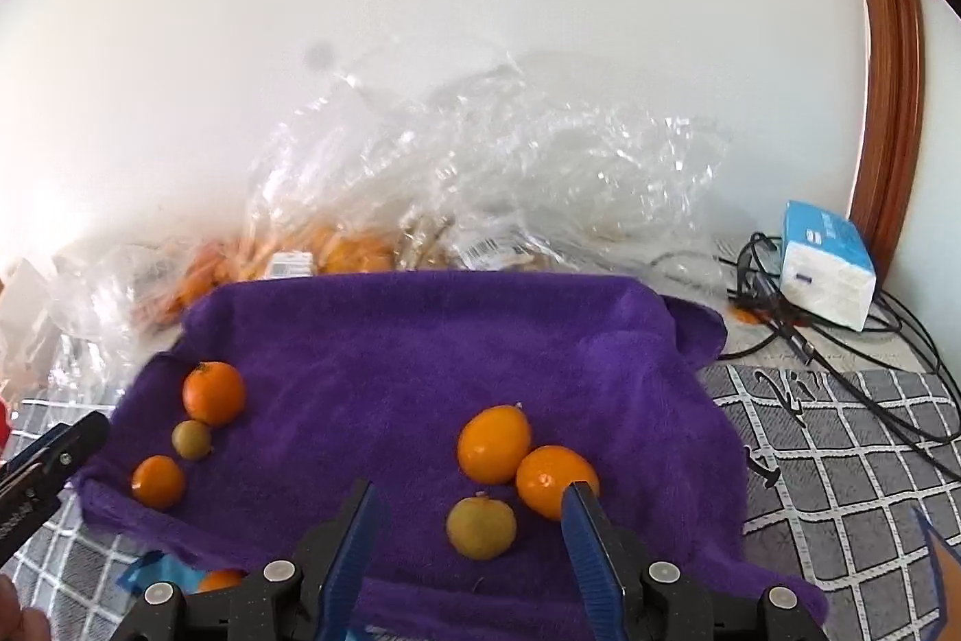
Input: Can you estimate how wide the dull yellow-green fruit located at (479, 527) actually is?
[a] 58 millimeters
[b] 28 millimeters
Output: [b] 28 millimeters
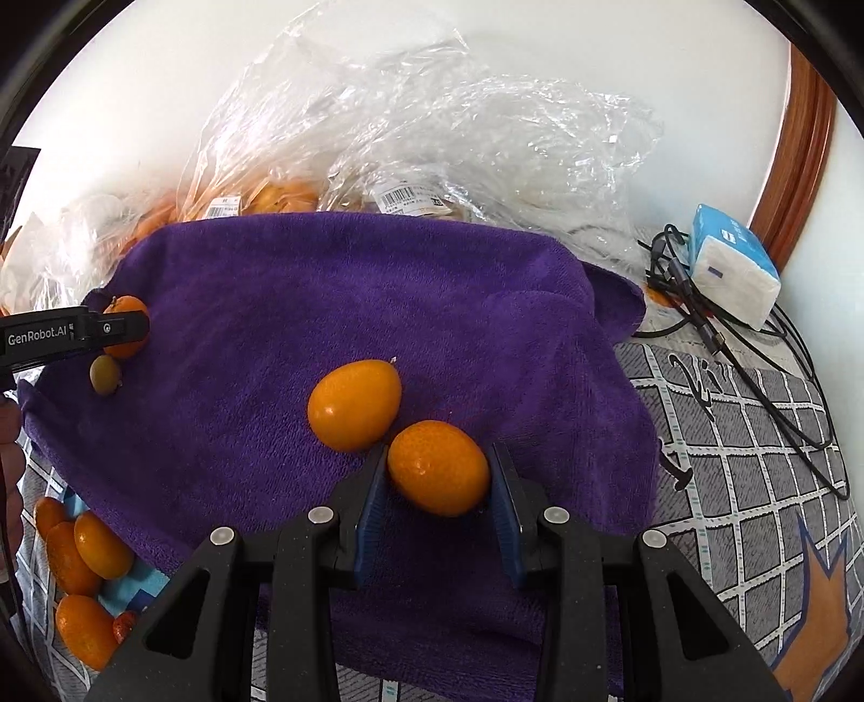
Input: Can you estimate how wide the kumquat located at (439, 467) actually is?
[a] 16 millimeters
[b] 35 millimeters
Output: [b] 35 millimeters
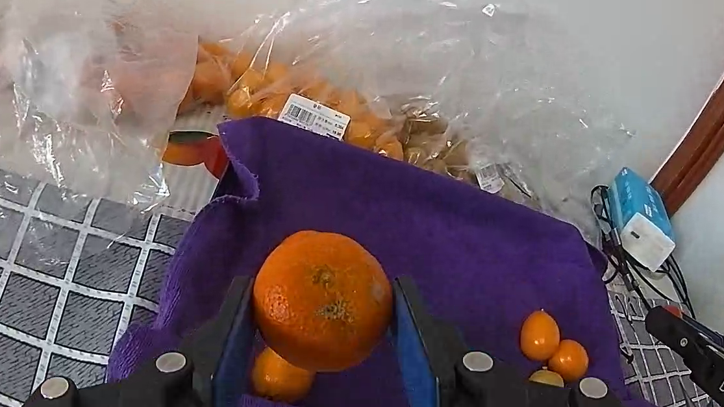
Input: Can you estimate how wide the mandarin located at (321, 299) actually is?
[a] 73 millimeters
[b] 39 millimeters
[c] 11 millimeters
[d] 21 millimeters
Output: [b] 39 millimeters
